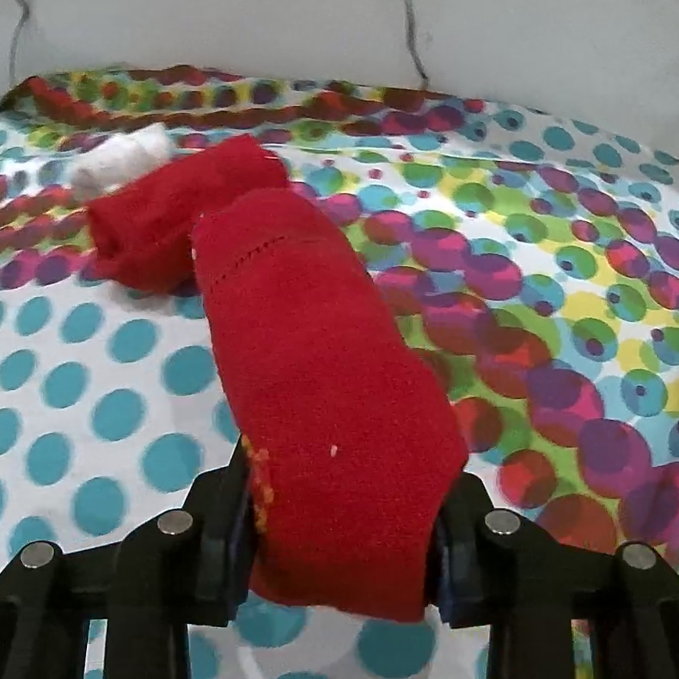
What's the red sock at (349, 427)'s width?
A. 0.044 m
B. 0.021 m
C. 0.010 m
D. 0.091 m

A

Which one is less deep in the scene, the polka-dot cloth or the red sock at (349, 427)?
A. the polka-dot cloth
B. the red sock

B

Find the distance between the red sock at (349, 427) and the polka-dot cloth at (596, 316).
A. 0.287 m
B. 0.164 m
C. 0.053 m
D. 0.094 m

B

